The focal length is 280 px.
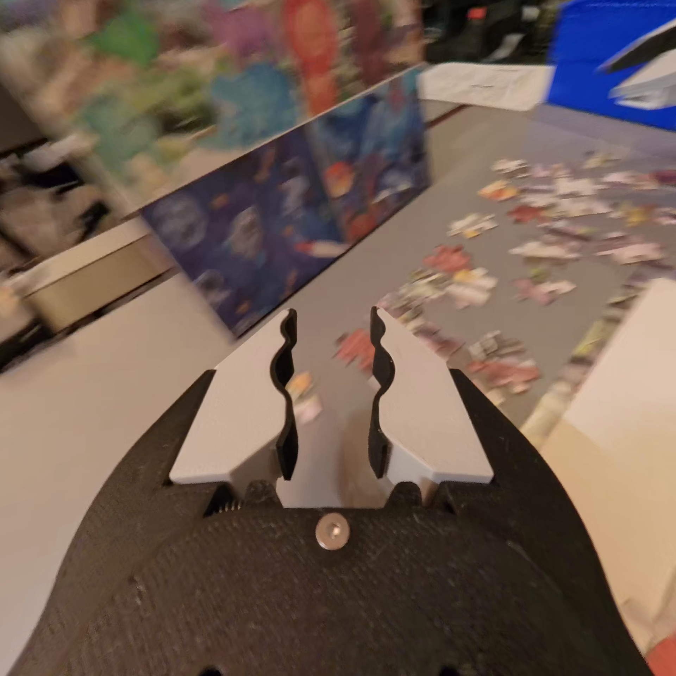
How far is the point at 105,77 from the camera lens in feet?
0.479

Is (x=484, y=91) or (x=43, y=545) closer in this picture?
(x=43, y=545)

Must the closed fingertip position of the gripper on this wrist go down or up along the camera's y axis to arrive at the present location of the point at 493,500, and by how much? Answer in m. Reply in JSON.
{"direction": "down", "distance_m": 0.048}

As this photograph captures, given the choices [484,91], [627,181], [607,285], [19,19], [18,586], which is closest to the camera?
[19,19]

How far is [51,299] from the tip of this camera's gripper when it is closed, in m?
0.351

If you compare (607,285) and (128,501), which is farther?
(607,285)

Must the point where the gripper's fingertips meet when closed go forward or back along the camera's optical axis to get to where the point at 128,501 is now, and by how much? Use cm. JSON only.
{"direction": "back", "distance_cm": 9.5}

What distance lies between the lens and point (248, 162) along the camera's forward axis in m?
0.203

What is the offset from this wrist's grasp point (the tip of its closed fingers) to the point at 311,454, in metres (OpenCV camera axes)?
(-0.016, 0.087, 0.023)

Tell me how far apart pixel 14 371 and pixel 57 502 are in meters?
0.151

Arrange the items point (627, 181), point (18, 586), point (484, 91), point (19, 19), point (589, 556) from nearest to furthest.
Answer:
1. point (589, 556)
2. point (19, 19)
3. point (18, 586)
4. point (627, 181)
5. point (484, 91)

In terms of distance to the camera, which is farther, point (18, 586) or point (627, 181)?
point (627, 181)

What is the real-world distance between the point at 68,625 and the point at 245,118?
0.246 metres

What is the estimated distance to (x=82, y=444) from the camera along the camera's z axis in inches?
7.91

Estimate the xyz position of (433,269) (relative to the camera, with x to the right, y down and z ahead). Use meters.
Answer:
(0.087, -0.062, 0.258)

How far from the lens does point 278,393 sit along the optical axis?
84mm

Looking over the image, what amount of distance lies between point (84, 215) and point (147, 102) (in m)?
0.970

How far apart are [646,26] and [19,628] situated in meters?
0.730

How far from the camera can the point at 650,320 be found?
0.198 metres

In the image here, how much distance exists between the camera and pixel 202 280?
205mm

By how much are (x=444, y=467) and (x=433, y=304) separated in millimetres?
186

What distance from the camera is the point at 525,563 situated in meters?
0.047

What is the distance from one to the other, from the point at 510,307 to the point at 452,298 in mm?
43

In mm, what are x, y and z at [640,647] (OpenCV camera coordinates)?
(121, 124, 113)

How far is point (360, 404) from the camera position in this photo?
19.1 cm

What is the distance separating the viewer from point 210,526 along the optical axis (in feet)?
0.166

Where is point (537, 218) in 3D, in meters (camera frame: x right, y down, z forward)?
(0.197, -0.119, 0.281)
